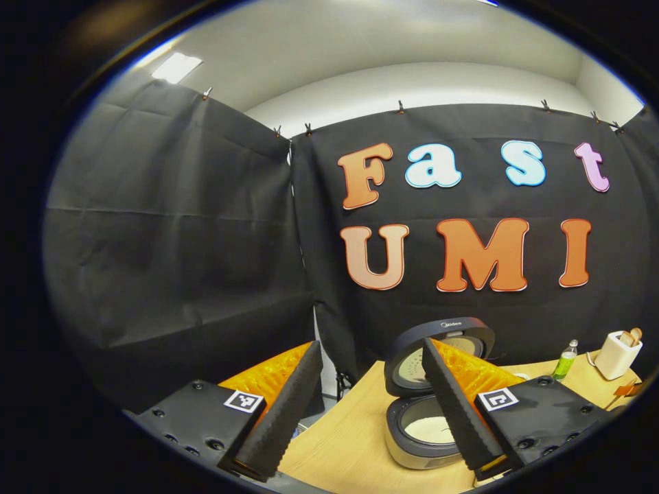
### How far into the scene is the surface at [359, 172], counting from the camera?
A) 983 mm B) 495 mm
A

### i need the depth for the surface at [531, 298]
A) 564 mm B) 1589 mm C) 336 mm D) 947 mm
A

### Which one is closer to the lens, the surface at [281, 99] or the surface at [384, 169], in this image?
A) the surface at [384, 169] B) the surface at [281, 99]
A

### Give the depth of the surface at [285, 356] relative to the camera.
A) 123 mm B) 72 mm C) 211 mm D) 361 mm
A

### Say which is more distant from the camera: the surface at [247, 394] or the surface at [332, 184].
A) the surface at [247, 394] B) the surface at [332, 184]
B

